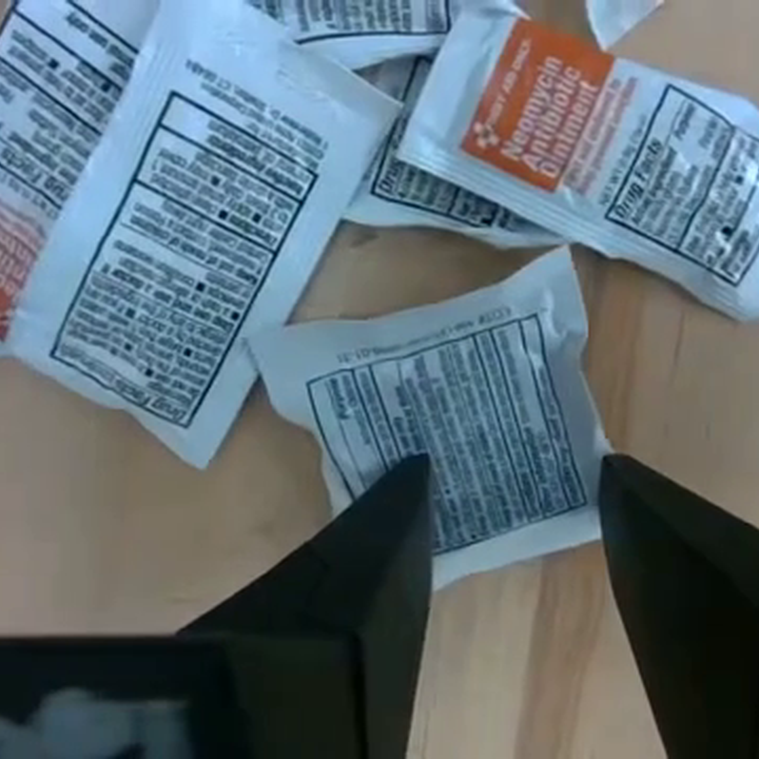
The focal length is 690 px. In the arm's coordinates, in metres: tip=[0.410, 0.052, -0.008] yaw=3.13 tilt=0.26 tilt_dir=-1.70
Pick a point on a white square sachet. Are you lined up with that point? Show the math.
White square sachet: at (450, 433)
Going straight down, the gripper lands at: (530, 497)
Error right in the image: about -0.013 m
Error up in the image: about 0.011 m
Image right, in the arm's axes = (cos(yaw), sin(yaw)) = (cos(3.13), sin(3.13)) = (-1.000, 0.012)
Image up, in the arm's axes = (-sin(yaw), cos(yaw)) = (-0.012, -1.000)
Move = error right * image right + error up * image up = -0.013 * (-1.000, 0.012) + 0.011 * (-0.012, -1.000) = (0.013, -0.011) m
New position = tip + move = (0.410, 0.052) + (0.013, -0.011) = (0.423, 0.041) m
Distance to move = sqrt(0.013^2 + (-0.011)^2) = 0.017 m
Lined up (within 0.02 m)? 0.017 < 0.02, so yes
